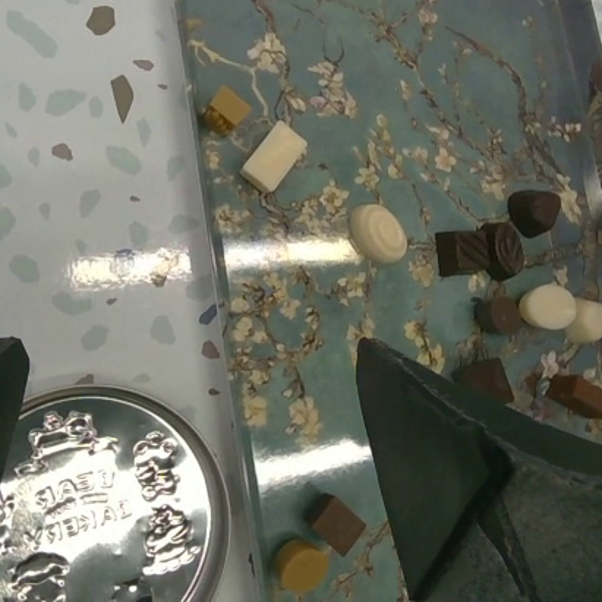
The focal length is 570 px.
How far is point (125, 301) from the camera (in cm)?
29.3
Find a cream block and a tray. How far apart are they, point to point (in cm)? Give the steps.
Cream block: pixel (280, 148), depth ~ 30.7 cm
Tray: pixel (426, 59), depth ~ 36.6 cm
Offset in the image plane ~ 12.2 cm
Depth offset = 36.6 - 30.7 = 5.9 cm
Distance = sqrt(offset in the image plane**2 + depth offset**2) = sqrt(12.2**2 + 5.9**2) = 13.6 cm
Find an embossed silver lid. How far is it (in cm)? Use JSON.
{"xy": [112, 510], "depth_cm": 27.4}
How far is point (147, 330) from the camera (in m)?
0.294
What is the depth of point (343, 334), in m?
0.319
